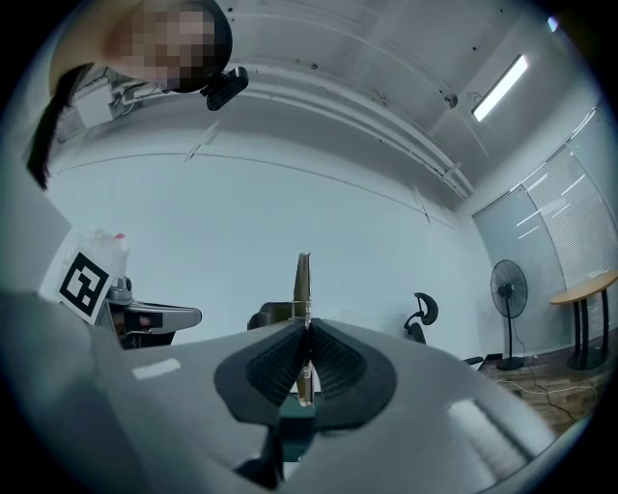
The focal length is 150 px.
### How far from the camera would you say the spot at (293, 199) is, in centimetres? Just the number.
98

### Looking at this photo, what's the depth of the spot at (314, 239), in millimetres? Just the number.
896

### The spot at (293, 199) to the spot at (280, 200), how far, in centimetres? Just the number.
9

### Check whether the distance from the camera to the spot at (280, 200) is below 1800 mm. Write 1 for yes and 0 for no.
1

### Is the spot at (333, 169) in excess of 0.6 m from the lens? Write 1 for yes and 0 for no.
1

